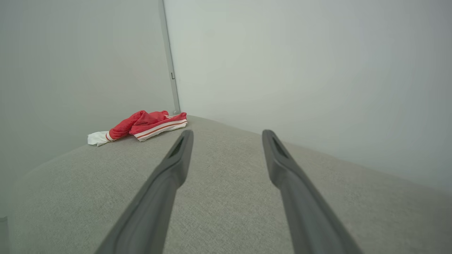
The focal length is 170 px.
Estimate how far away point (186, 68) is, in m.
0.885
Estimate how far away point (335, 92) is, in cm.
50.3
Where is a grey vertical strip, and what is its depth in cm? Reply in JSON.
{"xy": [171, 75], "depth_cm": 95.5}
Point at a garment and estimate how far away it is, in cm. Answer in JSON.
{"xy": [145, 125], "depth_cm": 45.8}
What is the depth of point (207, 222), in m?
0.237
